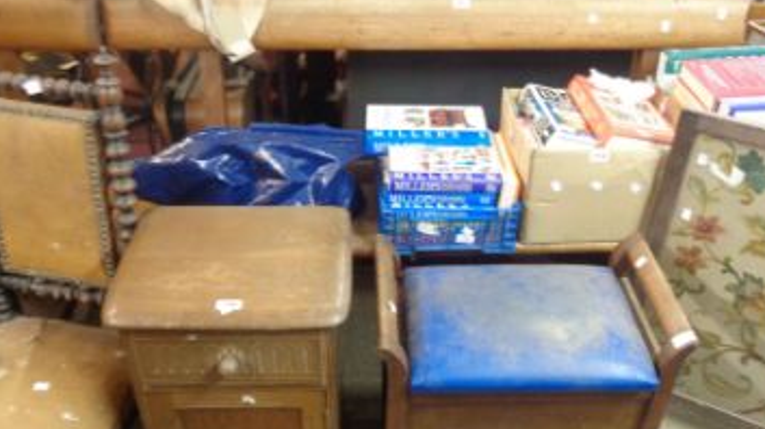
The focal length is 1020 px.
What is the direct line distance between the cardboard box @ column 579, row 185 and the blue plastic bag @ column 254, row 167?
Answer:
Roughly 2.4ft in a straight line.
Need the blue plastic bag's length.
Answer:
Best guess, 1.7ft.
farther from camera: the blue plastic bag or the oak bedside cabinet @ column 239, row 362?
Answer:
The blue plastic bag is farther.
